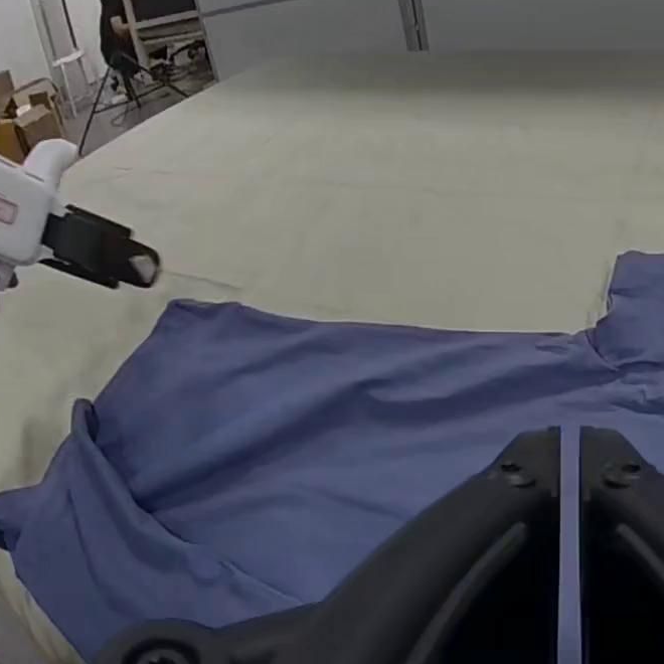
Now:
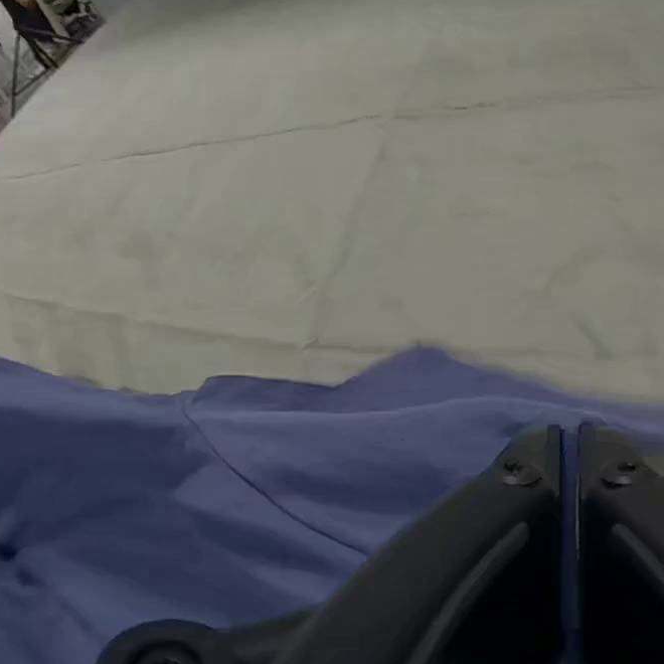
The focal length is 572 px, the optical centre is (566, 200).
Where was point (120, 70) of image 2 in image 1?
[283, 113]
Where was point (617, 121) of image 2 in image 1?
out of view
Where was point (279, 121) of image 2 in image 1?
[503, 187]
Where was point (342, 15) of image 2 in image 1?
[540, 118]
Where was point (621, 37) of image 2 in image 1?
out of view
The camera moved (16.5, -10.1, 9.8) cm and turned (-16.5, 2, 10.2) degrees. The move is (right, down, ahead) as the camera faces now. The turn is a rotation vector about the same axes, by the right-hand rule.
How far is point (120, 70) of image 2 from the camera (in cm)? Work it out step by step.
In image 1: (283, 113)
Lens distortion: too large to triangulate
Estimated depth ≈ 74.8 cm
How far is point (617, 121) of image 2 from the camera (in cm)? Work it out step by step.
In image 1: out of view, so can't triangulate
Estimated depth ≈ 39.5 cm
